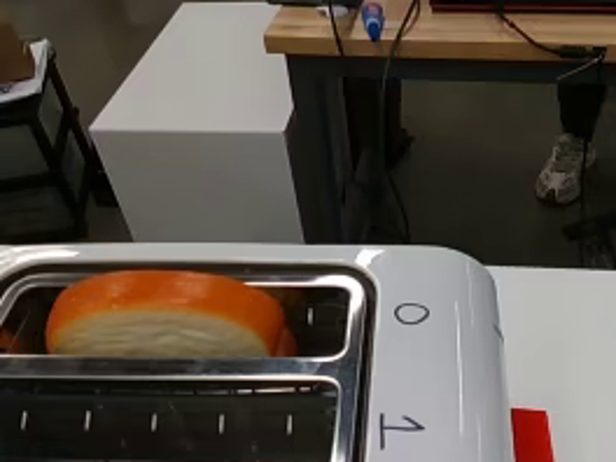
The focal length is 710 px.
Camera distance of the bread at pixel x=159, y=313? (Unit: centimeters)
approx. 26.2 cm

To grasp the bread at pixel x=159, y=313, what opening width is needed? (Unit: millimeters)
approx. 32 mm

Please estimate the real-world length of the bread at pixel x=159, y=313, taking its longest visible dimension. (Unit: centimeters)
approx. 8.7 cm

